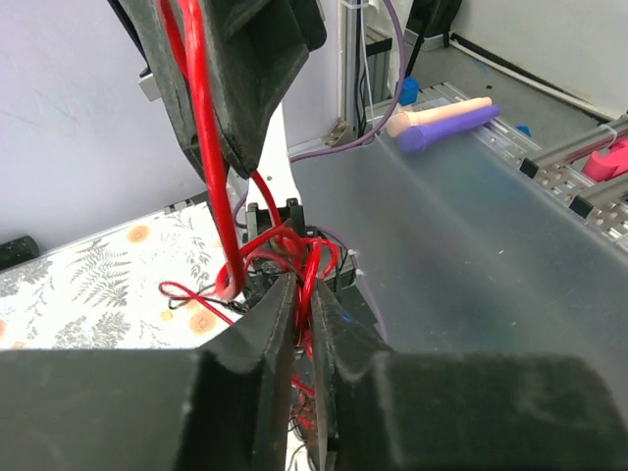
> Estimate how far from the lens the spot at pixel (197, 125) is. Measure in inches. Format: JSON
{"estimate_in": 3.3}
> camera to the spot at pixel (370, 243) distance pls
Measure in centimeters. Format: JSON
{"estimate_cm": 59.2}
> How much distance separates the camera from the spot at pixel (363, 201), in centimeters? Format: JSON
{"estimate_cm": 65.3}
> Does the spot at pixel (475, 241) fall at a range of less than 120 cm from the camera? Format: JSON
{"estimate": true}
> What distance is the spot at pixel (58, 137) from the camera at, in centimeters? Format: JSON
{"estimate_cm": 55.2}
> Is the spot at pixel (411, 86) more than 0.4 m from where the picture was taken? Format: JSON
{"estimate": true}
